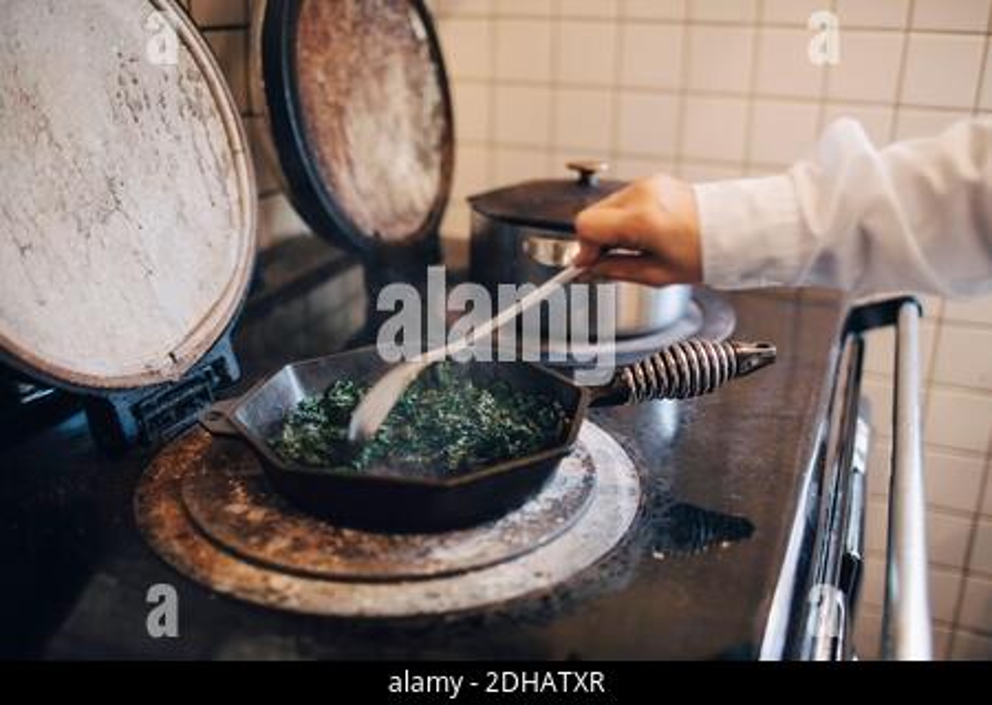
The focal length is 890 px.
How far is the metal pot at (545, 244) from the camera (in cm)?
103.2
